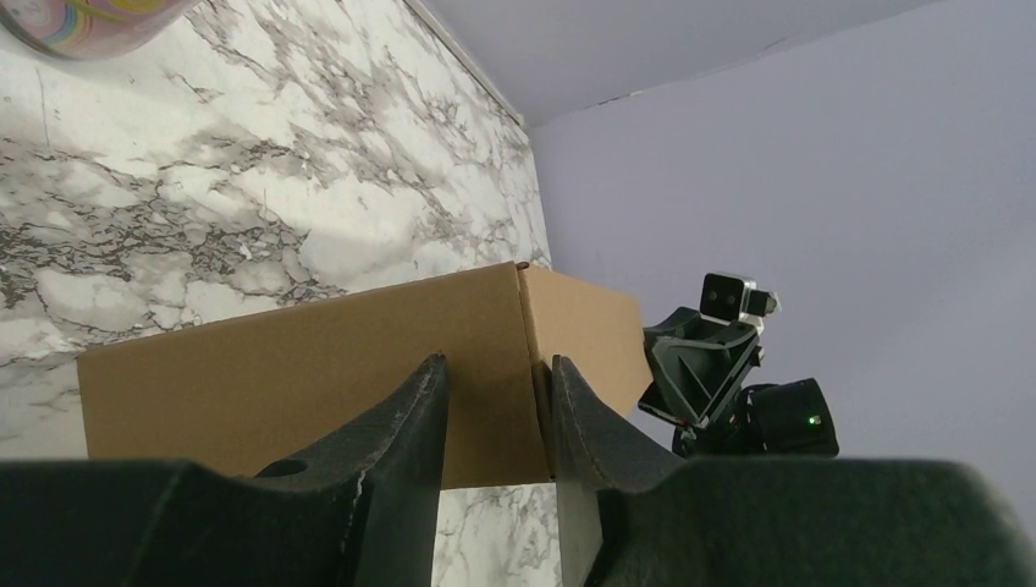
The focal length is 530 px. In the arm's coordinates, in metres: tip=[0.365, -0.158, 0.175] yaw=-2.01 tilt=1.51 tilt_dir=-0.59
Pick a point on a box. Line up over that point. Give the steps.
Box: pixel (307, 367)
Spot straight below the gripper: (497, 366)
Gap right in the image ≈ -0.012 m
Gap up in the image ≈ 0.005 m
Image right, in the arm's axes = (cos(yaw), sin(yaw)) = (cos(-2.01), sin(-2.01)) = (-0.425, -0.905)
Image up, in the arm's axes = (-sin(yaw), cos(yaw)) = (0.905, -0.425)
Move = gap right × image right + gap up × image up = -0.012 × (-0.425, -0.905) + 0.005 × (0.905, -0.425) = (0.010, 0.009) m
Goal = tip + move = (0.365, -0.158) + (0.010, 0.009) = (0.375, -0.149) m
Length of the move = √(0.010² + 0.009²) = 0.013 m
Lined up to begin with (within 0.02 m)? 0.013 < 0.02, so yes
